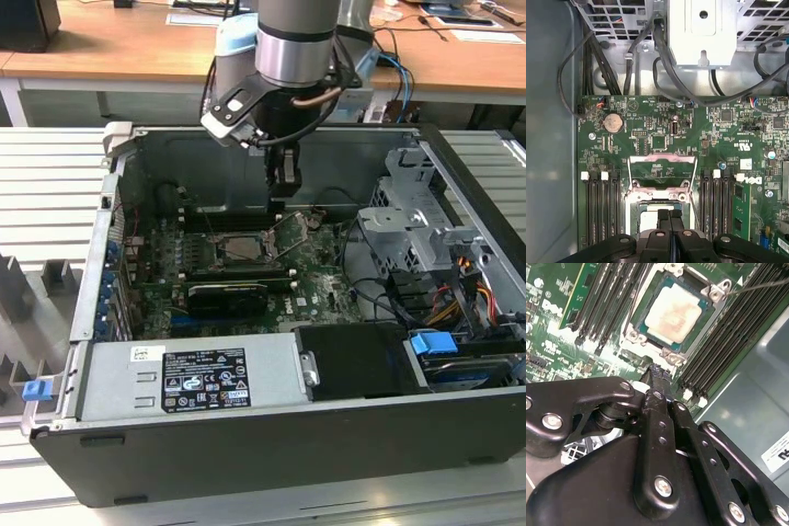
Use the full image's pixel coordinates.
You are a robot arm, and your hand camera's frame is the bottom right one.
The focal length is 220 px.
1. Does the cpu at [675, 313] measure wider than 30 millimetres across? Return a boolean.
true
